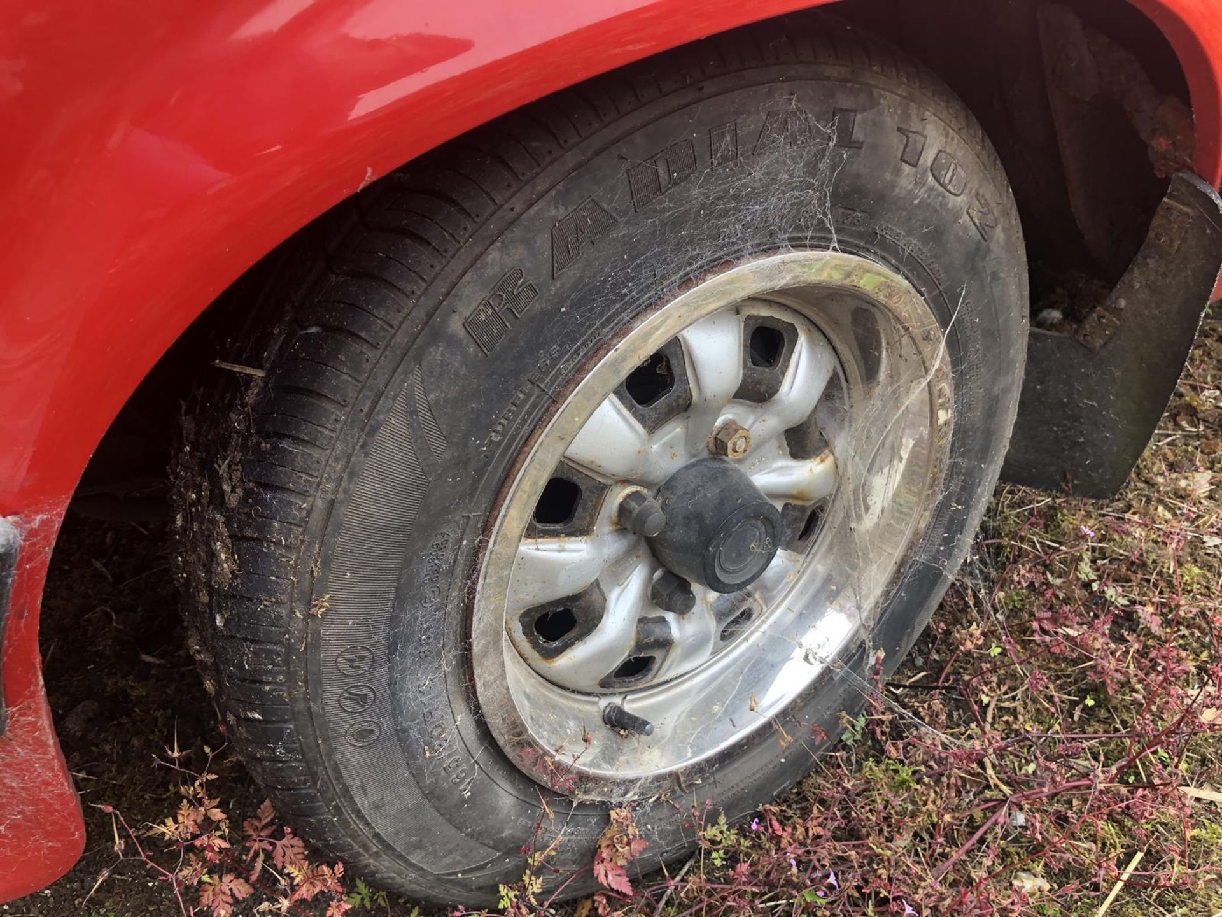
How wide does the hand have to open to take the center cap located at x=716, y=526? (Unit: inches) About 2.9 inches, judging by the image.
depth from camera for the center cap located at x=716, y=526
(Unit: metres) About 0.719 metres from the camera.
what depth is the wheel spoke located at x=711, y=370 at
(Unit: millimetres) It's 692 millimetres away.
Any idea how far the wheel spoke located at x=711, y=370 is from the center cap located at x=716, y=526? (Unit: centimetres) Roughly 9.3 centimetres in a straight line.
